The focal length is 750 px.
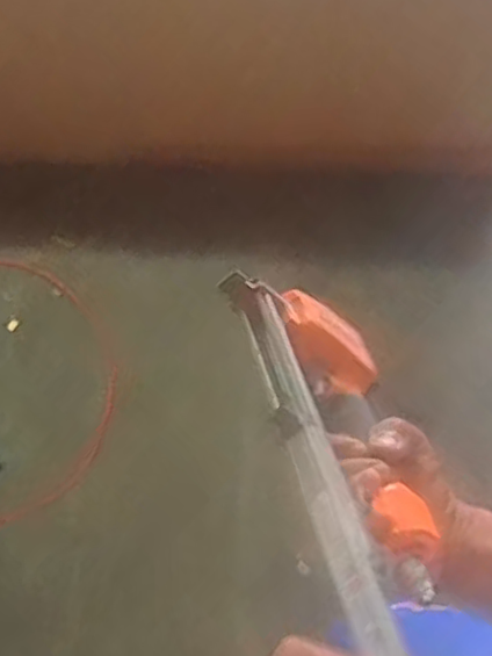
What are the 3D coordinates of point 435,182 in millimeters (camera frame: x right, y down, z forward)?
(423, -332, 1735)

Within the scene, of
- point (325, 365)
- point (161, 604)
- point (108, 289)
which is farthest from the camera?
point (108, 289)

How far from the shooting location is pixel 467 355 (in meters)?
1.697

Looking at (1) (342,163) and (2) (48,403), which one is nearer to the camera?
(2) (48,403)

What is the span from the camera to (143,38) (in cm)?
158.4

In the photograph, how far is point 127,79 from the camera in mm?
1666

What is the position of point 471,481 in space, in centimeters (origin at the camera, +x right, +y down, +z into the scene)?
(45.7, 31.0, 161.8)

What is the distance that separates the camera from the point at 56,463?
1.504 meters

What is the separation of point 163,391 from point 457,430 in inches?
25.10

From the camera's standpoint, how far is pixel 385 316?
1722 mm

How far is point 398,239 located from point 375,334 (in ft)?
0.748

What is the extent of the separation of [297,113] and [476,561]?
1.336 metres

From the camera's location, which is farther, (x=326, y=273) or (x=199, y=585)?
(x=326, y=273)

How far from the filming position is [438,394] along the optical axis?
1.690 meters

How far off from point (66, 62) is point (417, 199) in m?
0.851

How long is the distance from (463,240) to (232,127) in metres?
0.580

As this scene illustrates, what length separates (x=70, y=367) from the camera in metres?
1.606

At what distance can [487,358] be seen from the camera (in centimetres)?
169.6

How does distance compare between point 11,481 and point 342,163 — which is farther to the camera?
point 342,163

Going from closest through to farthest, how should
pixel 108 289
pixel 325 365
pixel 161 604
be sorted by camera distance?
pixel 325 365
pixel 161 604
pixel 108 289

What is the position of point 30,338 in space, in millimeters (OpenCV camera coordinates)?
(-478, 20, 1628)

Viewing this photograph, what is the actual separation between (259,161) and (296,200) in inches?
5.02

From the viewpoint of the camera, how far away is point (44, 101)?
1.720 m
